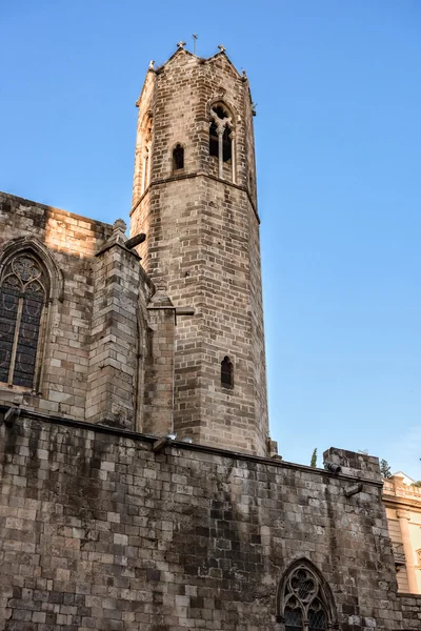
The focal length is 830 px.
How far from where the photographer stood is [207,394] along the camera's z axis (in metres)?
17.7

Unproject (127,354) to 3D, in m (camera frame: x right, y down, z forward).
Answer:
(-1.45, 0.69, 14.58)

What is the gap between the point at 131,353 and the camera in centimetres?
1466

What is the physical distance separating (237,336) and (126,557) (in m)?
8.28

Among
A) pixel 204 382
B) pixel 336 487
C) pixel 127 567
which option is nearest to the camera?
pixel 127 567

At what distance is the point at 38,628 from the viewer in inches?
407

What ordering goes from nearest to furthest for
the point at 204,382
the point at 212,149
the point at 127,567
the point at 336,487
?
the point at 127,567, the point at 336,487, the point at 204,382, the point at 212,149

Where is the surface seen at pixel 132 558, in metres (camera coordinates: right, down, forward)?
(-1.08, 3.36, 11.41)

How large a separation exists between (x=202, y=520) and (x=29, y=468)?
272 cm

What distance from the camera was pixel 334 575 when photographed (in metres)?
13.0

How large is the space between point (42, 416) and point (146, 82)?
560 inches

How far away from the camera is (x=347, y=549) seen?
44.0ft

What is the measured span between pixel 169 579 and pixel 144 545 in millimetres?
597

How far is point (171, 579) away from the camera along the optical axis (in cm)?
1159

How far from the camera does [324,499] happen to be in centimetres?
1362

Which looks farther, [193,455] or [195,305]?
[195,305]

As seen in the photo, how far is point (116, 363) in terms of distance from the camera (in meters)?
14.3

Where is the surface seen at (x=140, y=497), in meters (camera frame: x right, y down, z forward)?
(-1.01, 2.63, 11.93)

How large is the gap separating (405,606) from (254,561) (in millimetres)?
3045

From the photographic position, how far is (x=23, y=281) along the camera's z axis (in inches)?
606

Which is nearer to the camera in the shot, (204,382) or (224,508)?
(224,508)

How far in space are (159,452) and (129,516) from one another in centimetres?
113

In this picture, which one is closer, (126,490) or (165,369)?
(126,490)
